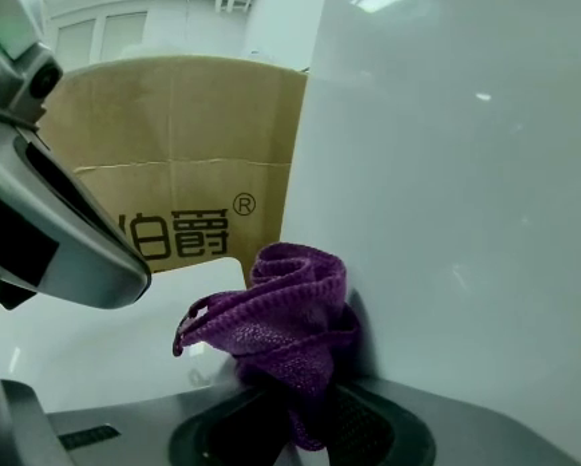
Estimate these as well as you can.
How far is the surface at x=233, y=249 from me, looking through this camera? ~32.6 cm
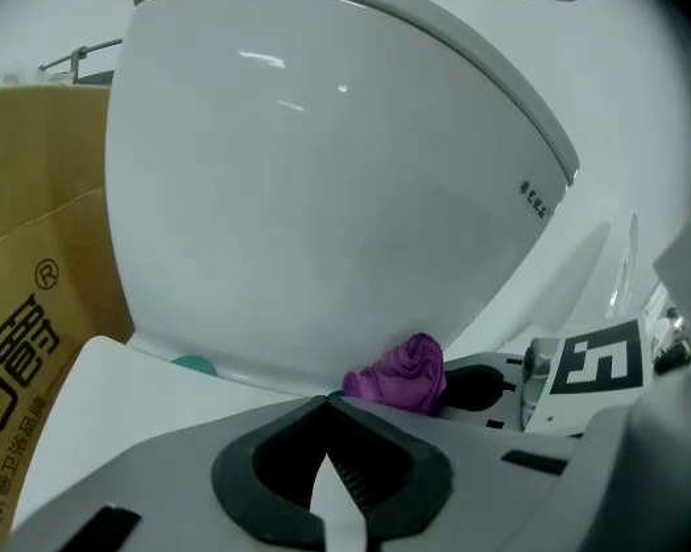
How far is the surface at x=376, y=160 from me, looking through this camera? ~10.1 cm
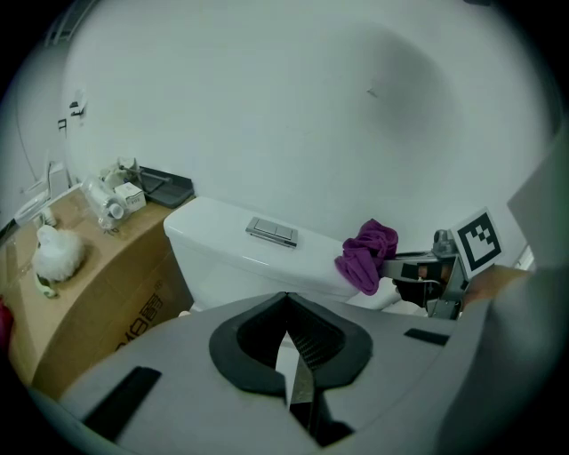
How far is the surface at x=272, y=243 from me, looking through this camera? ~22.2 cm
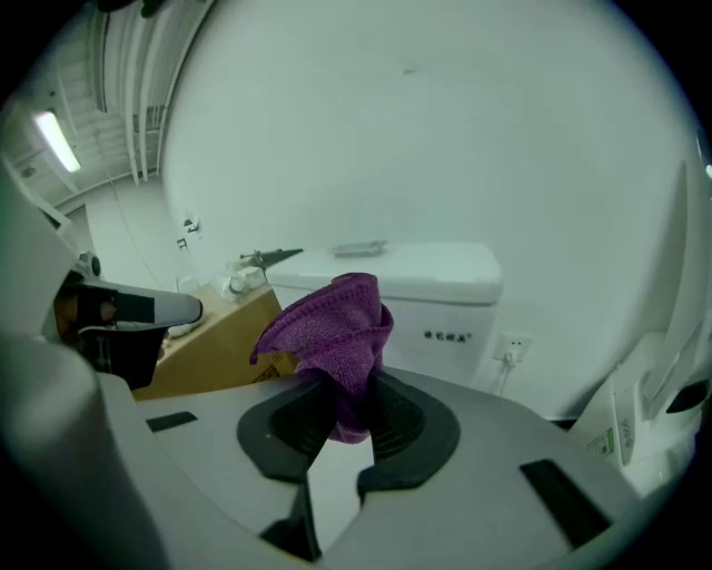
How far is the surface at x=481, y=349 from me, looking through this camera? ~15.8 cm
